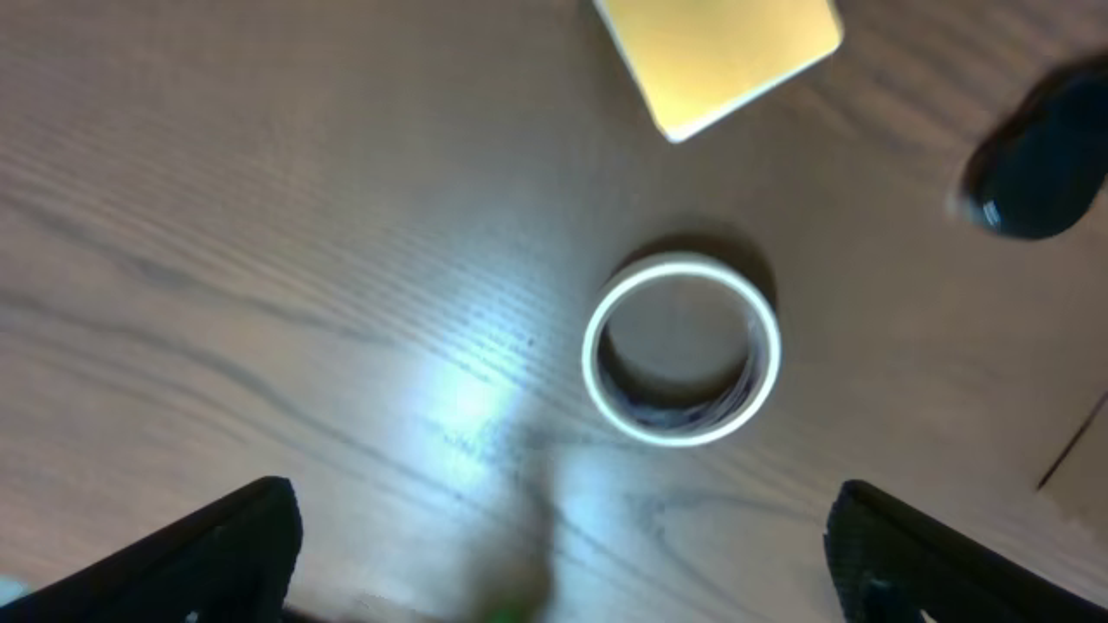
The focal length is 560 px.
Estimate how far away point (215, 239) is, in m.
0.286
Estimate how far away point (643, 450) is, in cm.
30.2
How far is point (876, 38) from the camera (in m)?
0.236
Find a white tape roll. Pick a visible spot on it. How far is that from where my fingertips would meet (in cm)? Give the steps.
Where the fingertips would meet: at (552, 511), depth ≈ 9.5 cm
White tape roll: at (698, 424), depth ≈ 27.4 cm
Forward = object depth − fingertip depth = 27.4 − 9.5 = 17.9 cm
Right of the fingertips ≈ 6.9 cm
Down from the fingertips ≈ 2.1 cm
Distance = √(forward² + right² + down²) = √(17.9² + 6.9² + 2.1²) = 19.3 cm
